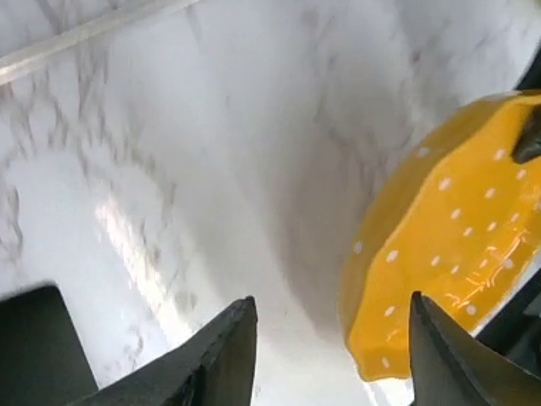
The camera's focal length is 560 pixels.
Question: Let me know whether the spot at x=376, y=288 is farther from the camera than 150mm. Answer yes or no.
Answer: yes

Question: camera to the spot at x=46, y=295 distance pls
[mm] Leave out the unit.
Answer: 278

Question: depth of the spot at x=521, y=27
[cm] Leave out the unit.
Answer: 49.0

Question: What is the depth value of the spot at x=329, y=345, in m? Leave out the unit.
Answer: 0.368

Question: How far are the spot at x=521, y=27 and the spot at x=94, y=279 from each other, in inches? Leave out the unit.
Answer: 16.6

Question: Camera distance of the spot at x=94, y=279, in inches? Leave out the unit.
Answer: 11.5

